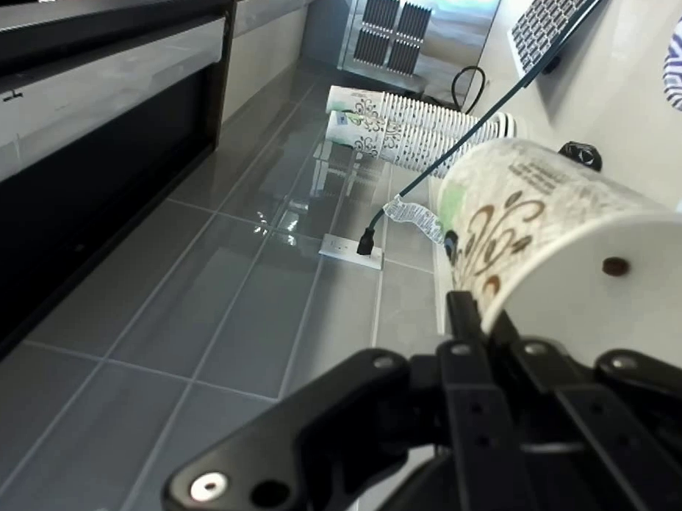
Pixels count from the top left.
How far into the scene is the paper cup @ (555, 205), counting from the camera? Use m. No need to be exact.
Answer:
About 0.15 metres.
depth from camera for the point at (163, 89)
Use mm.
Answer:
Close to 862 millimetres.
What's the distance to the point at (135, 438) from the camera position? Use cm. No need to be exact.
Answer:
Approximately 57 centimetres.
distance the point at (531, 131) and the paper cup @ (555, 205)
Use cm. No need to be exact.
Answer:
Straight line: 96 centimetres.
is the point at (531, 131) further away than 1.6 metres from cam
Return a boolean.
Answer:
False
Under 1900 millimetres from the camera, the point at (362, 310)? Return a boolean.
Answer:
True
